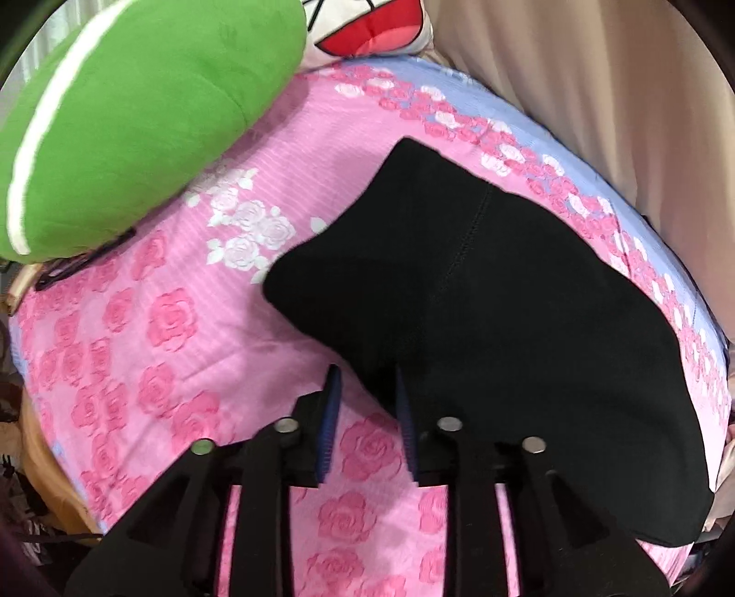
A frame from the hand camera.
What distance separates the black pants near x=483, y=312 from the camera? A rough figure will do.
15cm

I'd like the distance from the camera to the spot at x=297, y=373. A rough figure will do.
14cm

distance from camera to the spot at x=308, y=355? A rough figure will do.
15cm

Find the depth of the pink rose-print bed sheet near x=152, y=348. A rough figure will do.
13cm

